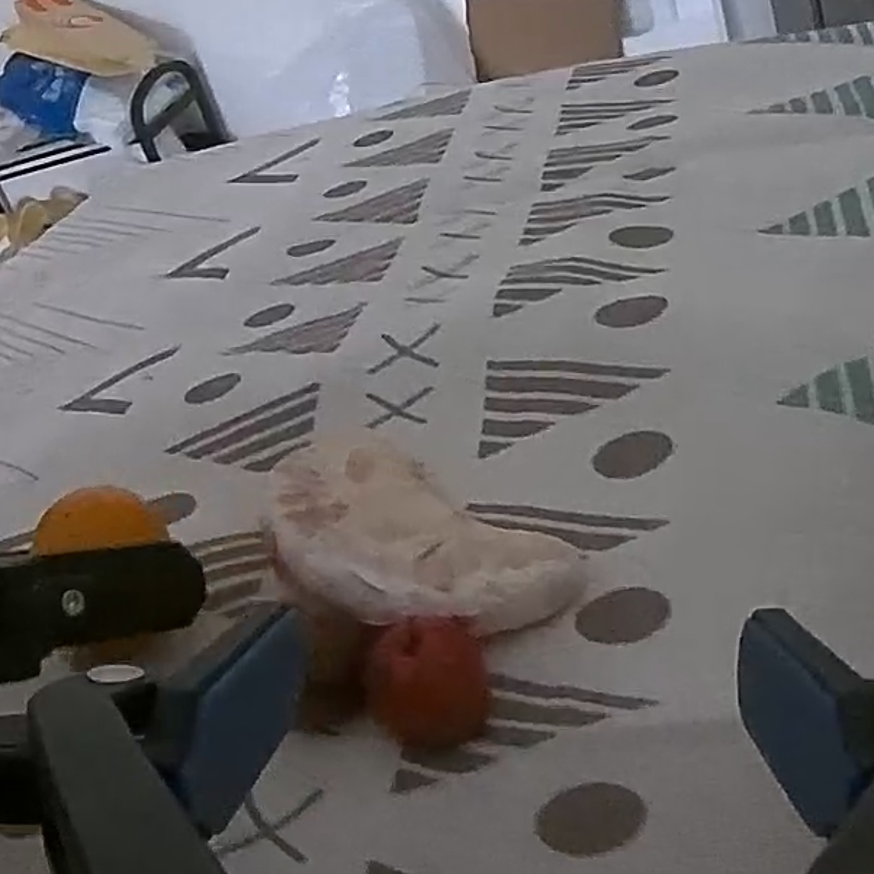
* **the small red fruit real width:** 2.3cm.
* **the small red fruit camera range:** 19.1cm.
